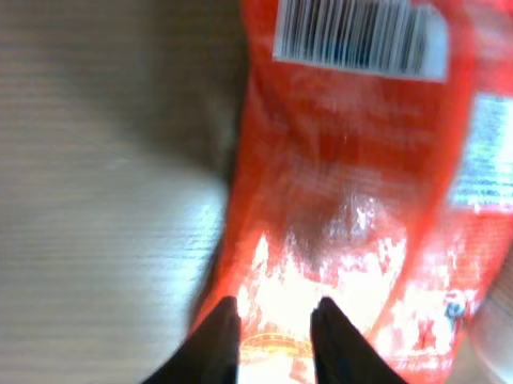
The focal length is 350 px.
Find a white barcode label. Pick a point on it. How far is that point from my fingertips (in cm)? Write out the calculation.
Where the fingertips would meet: pixel (268, 315), depth ≈ 9.5 cm
White barcode label: pixel (370, 36), depth ≈ 9.0 cm
Forward = object depth − fingertip depth = 9.0 − 9.5 = -0.5 cm
Right of the fingertips ≈ 2.6 cm
Down from the fingertips ≈ -7.4 cm
Distance = √(forward² + right² + down²) = √((-0.5)² + 2.6² + (-7.4)²) = 7.9 cm
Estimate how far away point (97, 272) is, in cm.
14.1
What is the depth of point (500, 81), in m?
0.10
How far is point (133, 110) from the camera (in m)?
0.12
